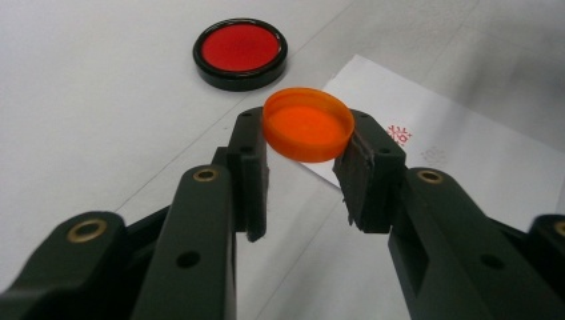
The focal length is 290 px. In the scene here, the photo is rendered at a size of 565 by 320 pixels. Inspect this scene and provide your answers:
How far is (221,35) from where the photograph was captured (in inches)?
8.55

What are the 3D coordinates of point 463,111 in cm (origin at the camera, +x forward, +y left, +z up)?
(19.6, -12.3, 3.3)

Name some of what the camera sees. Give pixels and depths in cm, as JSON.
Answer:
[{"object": "flat orange cap", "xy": [307, 124], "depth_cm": 7.9}]

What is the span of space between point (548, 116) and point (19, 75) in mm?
373

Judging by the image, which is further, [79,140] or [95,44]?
[95,44]

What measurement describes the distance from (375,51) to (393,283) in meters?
0.173

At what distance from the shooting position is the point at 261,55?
0.206 m

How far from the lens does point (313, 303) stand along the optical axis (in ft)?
0.432

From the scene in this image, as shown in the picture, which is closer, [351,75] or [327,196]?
[327,196]

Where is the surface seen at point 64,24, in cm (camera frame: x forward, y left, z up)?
(24.2, 18.4, 11.4)

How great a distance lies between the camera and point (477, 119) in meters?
0.192

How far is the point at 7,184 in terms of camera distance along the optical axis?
161 mm

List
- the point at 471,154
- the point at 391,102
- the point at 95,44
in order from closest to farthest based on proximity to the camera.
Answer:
the point at 471,154 → the point at 391,102 → the point at 95,44

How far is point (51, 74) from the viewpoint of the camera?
0.687ft

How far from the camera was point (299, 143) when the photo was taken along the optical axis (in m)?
0.072

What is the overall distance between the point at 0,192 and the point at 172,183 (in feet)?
0.305

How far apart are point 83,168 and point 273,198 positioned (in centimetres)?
11.3

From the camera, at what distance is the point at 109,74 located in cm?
21.1
